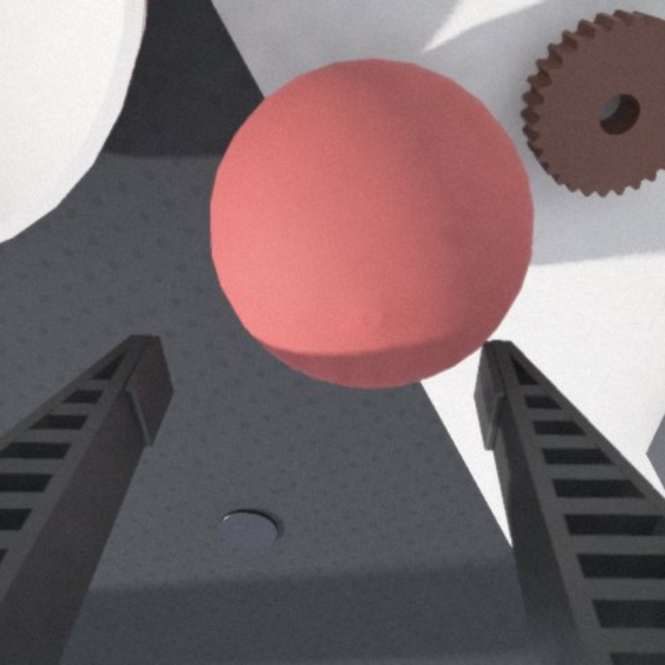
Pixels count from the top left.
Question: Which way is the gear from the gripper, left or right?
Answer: right

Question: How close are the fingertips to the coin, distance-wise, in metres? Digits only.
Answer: 0.129

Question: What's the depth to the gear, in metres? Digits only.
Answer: 0.128

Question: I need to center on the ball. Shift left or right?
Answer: right

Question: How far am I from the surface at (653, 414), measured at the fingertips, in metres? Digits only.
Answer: 0.128

